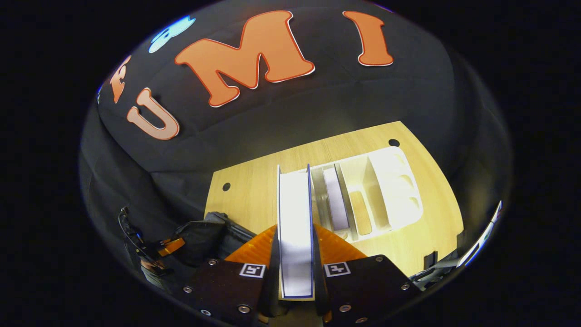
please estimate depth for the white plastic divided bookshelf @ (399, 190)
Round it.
11 inches
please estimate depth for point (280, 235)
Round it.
5 inches
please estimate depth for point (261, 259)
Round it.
3 inches
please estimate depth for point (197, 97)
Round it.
14 inches
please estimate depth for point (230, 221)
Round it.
22 inches
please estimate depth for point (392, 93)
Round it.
16 inches
